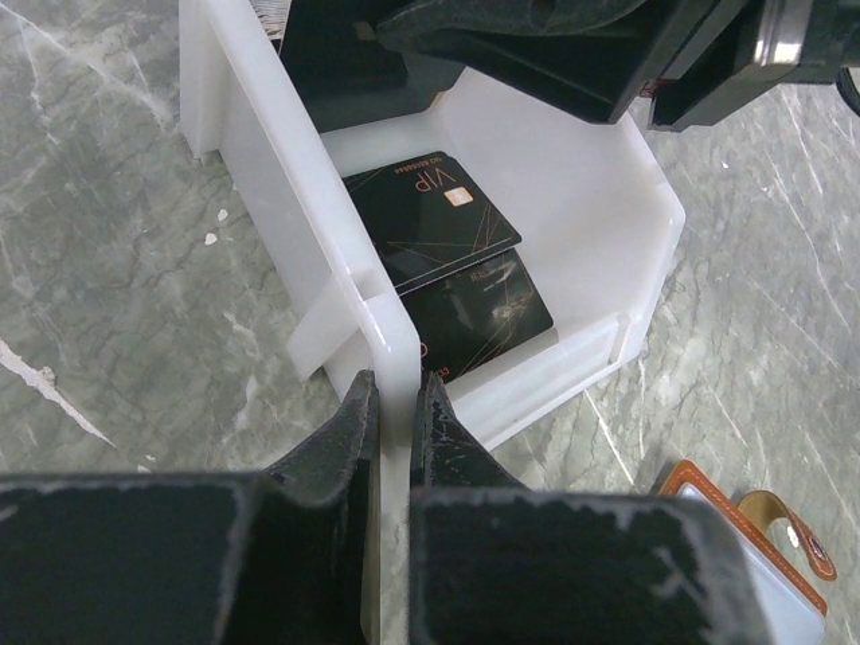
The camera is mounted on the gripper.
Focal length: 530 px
the white plastic box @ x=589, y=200 along-axis offset from the gripper tips (centimetres):
8.6
end effector lateral offset to the dark card @ x=432, y=222 (centimetres; count right as positive):
-0.1
lateral gap from the jaws to the white plastic box (centimetres; use signs: + is right):
5.9
remaining stroke from the fingertips to the dark card @ x=432, y=222 (centimetres):
8.6
